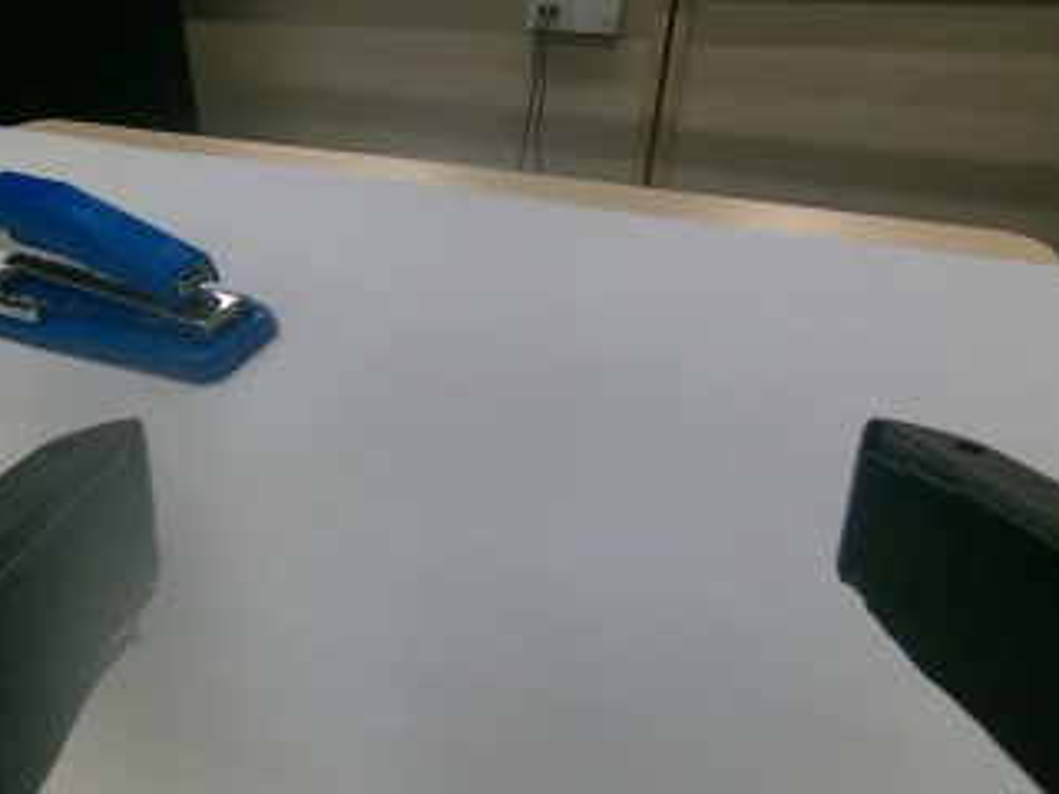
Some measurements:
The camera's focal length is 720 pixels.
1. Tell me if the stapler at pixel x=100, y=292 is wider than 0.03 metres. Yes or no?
yes
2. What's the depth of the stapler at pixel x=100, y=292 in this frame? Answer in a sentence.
From the viewpoint of this photo, the stapler at pixel x=100, y=292 is 0.286 metres away.
